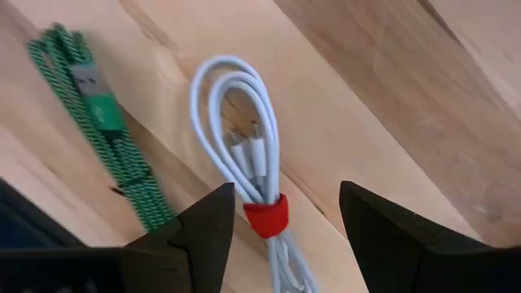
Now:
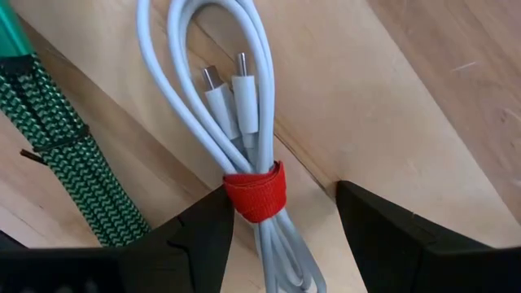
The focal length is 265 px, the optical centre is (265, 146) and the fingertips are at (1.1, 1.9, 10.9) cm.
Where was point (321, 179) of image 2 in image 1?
[322, 207]
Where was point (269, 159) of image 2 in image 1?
[275, 194]
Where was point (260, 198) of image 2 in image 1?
[269, 221]
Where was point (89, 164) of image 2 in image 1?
[152, 195]
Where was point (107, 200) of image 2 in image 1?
[163, 221]
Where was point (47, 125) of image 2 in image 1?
[128, 170]
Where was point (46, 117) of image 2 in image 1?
[128, 164]
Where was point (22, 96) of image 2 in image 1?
[115, 151]
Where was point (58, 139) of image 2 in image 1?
[134, 179]
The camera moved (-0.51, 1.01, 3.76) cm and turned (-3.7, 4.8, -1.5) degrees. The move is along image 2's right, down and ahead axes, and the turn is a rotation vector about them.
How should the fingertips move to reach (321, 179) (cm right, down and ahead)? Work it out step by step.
Match in image 1: (322, 207)
Lens distortion: small
Corrected for the turn = (322, 207) rotated by (3.7, -4.8, 1.5) degrees = (297, 190)
Parallax in x = 297 - 321 = -24 px
Pixels from centre = 297 - 265 = 32 px
Depth = (focal length × move right - pixels from centre × move ahead) / parallax = (265 × (-0.51) - 32 × 3.76) / (-24) = (-135.15 - 120.32) / (-24) = -255.47 / (-24) = 10.6 cm
Right of the camera = (x - centre x) × depth / focal length = (321 - 265) × 10.6 / 265 = 2.2 cm
Down from the camera = (y - centre y) × depth / focal length = (179 - 146) × 10.6 / 265 = 1.3 cm
From the fingertips = (right, down, depth) - fingertips = (2.2, 1.3, 10.6) - (1.1, 1.9, 10.9) = (1.1, -0.6, -0.3) cm
Between the fingers? yes
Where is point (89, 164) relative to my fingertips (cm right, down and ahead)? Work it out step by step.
Match in image 1: (152, 195)
Lens distortion: small
Corrected for the turn = (152, 195) rotated by (3.7, -4.8, 1.5) degrees = (125, 176)
Parallax in x = 125 - 89 = 36 px
Pixels from centre = 125 - 265 = -140 px
Depth = (focal length × move right - pixels from centre × move ahead) / parallax = (265 × (-0.51) - (-140) × 3.76) / 36 = (-135.15 - (-526.4)) / 36 = 391.25 / 36 = 10.9 cm
Right of the camera = (x - centre x) × depth / focal length = (89 - 265) × 10.9 / 265 = -7.2 cm
Down from the camera = (y - centre y) × depth / focal length = (164 - 146) × 10.9 / 265 = 0.7 cm
From the fingertips = (right, down, depth) - fingertips = (-7.2, 0.7, 10.9) - (1.1, 1.9, 10.9) = (-8.3, -1.2, 0.0) cm
Between the fingers? no
